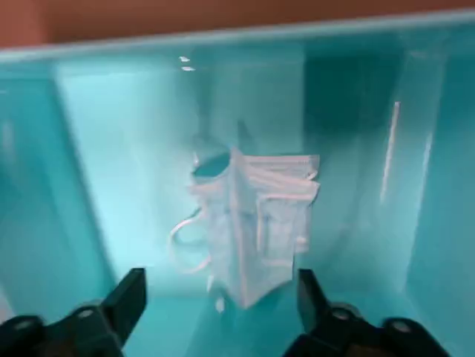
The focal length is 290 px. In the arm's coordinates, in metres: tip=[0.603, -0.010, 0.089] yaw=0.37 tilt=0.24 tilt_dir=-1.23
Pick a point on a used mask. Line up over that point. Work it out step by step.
Used mask: at (249, 222)
Spot straight below the gripper: (230, 211)
Error right in the picture ≈ 0.015 m
Error up in the picture ≈ -0.011 m
Picture right, in the arm's axes = (cos(yaw), sin(yaw)) = (cos(0.37), sin(0.37)) = (0.932, 0.362)
Picture up, in the arm's axes = (-sin(yaw), cos(yaw)) = (-0.362, 0.932)
Move = error right × picture right + error up × picture up = 0.015 × (0.932, 0.362) + (-0.011) × (-0.362, 0.932) = (0.018, -0.005) m
Target = tip + move = (0.603, -0.010) + (0.018, -0.005) = (0.621, -0.015) m
Length of the move = √(0.018² + (-0.005)²) = 0.019 m
Lined up before moving (within 0.02 m)? 0.019 < 0.02, so yes
